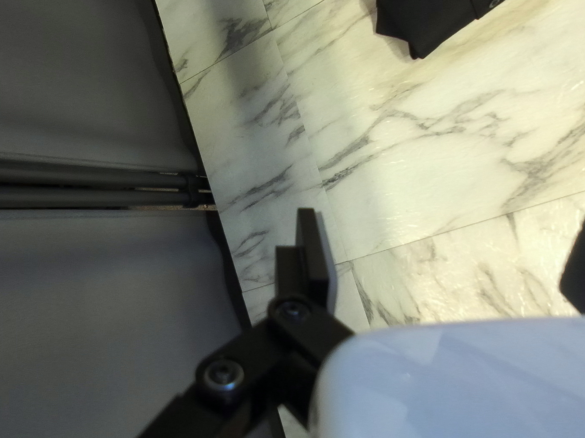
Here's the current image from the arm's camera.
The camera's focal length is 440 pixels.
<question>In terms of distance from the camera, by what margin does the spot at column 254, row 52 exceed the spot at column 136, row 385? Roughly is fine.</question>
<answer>16 centimetres</answer>
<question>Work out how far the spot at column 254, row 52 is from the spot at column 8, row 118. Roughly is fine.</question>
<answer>31 centimetres</answer>
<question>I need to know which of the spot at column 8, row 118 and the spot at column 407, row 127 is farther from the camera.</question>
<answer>The spot at column 407, row 127</answer>
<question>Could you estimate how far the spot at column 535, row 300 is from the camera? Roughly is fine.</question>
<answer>46 centimetres</answer>
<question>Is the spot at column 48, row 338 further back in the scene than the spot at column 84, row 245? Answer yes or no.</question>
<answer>No</answer>
